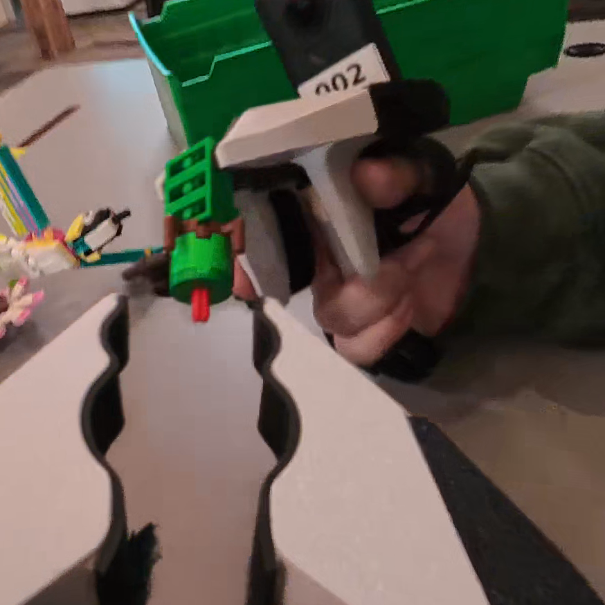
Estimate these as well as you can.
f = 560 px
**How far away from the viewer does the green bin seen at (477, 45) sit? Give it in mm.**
It's roughly 457mm from the lens.

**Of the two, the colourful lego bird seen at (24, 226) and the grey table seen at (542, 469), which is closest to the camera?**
It looks like the grey table is nearer.

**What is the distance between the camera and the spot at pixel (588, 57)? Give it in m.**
Somewhere near 0.578m.

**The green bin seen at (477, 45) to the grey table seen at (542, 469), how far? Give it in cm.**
Estimated: 32.6cm.

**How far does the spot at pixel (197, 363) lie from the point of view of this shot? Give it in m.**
The camera is 0.310m from the spot at pixel (197, 363).

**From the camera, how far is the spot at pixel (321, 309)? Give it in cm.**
I'd say 24.7cm.

